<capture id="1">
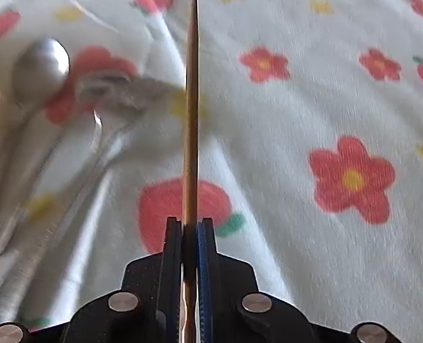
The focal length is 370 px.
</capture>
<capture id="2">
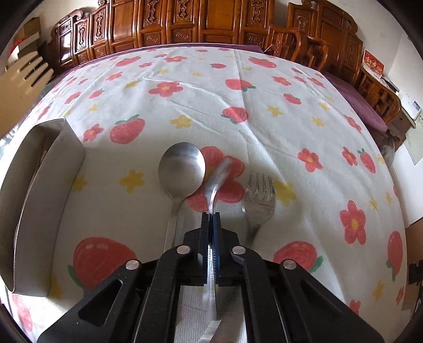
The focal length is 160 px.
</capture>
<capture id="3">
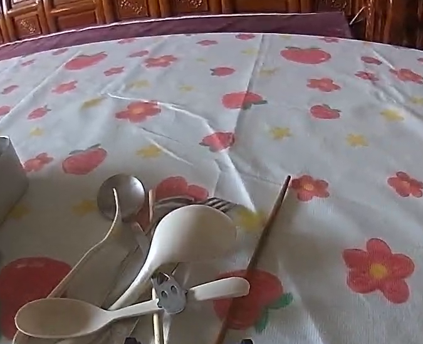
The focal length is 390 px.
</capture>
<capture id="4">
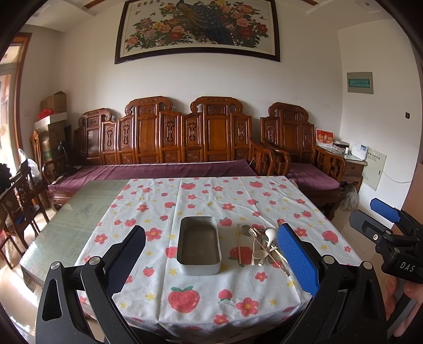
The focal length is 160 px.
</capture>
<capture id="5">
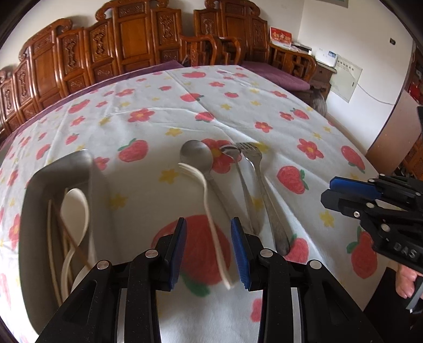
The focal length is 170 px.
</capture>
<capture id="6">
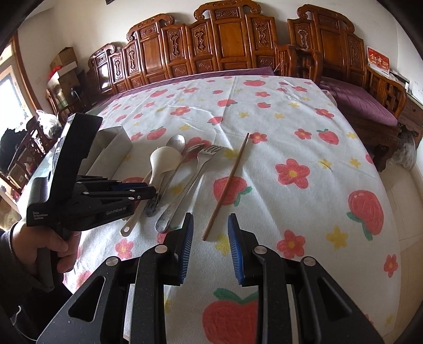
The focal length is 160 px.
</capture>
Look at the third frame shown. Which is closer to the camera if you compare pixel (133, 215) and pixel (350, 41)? pixel (133, 215)
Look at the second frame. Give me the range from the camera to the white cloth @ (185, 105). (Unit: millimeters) around 206 millimetres
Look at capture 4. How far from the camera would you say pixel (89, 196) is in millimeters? around 737 millimetres
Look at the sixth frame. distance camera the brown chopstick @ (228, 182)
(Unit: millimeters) around 228 millimetres
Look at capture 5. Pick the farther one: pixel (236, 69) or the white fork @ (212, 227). pixel (236, 69)
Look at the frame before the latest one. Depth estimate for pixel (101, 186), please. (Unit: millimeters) around 154 millimetres
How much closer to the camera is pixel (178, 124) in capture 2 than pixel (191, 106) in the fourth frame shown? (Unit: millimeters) 1281 millimetres
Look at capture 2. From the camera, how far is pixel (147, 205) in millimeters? around 133 millimetres
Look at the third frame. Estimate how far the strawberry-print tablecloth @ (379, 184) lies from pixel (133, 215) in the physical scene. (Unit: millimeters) around 216 millimetres
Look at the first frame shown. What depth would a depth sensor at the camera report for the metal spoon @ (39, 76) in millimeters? around 215 millimetres
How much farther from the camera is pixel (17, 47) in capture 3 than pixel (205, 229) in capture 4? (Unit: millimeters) 750 millimetres
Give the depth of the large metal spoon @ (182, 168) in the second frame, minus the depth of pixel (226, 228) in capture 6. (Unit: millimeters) -47 millimetres
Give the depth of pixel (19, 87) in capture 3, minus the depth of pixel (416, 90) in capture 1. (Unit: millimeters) 373 millimetres
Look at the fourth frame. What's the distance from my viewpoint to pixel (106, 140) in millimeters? around 1474 millimetres
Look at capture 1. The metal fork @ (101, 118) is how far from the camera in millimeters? around 211 millimetres
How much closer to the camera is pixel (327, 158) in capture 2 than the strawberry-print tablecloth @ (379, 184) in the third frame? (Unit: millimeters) 153 millimetres
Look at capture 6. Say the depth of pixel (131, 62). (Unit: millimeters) around 1138 millimetres
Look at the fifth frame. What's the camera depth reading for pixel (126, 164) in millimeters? around 213 millimetres
